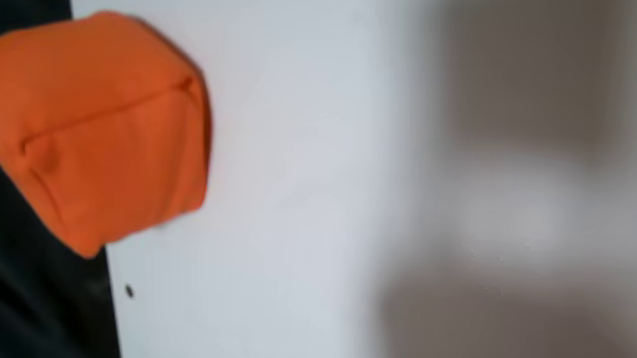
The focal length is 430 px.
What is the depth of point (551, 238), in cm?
9.4
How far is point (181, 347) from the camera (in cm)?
20.7
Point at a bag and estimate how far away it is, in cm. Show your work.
Pixel: (92, 122)
Opposite edges: (55, 23), (148, 227)
Span in pixels = sqrt((148 - 55)^2 + (227 - 23)^2) = 224 px
Physical span: about 7.1 cm
Distance = focal length * physical span / span in pixels = 430 * 7.1 / 224 = 13.6 cm
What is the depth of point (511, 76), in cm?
8.9
